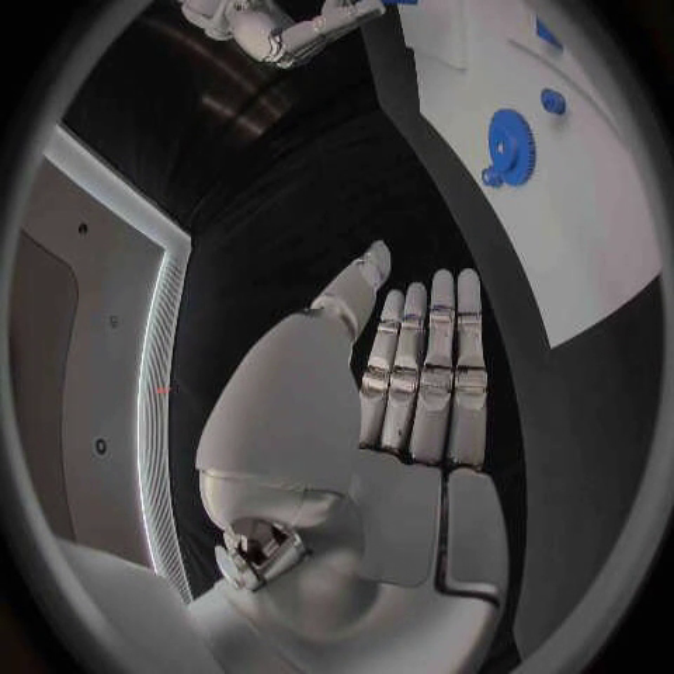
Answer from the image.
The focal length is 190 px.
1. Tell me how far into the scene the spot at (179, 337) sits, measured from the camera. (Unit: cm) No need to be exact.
Estimated at 123 cm.
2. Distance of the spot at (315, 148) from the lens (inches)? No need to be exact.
36 in.
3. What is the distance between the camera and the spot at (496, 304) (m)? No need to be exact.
About 0.25 m.
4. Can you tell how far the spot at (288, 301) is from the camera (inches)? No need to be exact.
It's 32 in away.
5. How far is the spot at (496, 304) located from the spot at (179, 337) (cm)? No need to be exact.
About 184 cm, straight-line.
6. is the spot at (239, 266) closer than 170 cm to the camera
Yep
